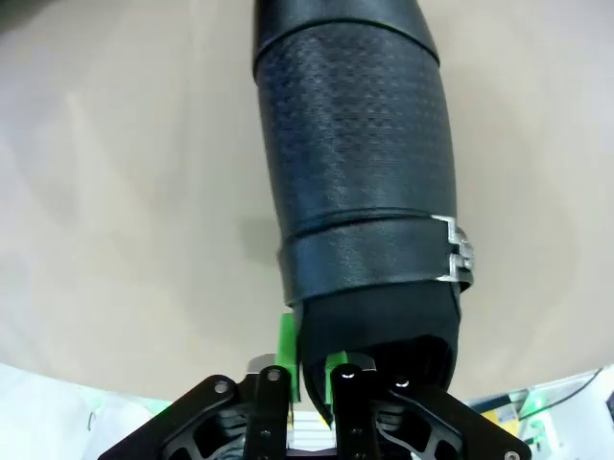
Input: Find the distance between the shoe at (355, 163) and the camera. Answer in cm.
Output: 11.8
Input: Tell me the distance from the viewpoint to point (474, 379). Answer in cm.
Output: 26.2
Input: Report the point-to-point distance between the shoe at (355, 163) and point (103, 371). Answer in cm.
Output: 33.4
